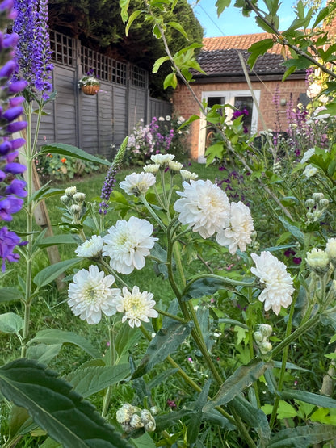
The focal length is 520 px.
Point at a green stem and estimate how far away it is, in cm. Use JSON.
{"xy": [111, 363], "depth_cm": 27.8}
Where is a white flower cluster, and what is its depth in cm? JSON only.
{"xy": [214, 215], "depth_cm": 25.9}
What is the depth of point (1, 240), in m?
0.252
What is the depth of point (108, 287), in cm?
26.2
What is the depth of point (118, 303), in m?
0.261
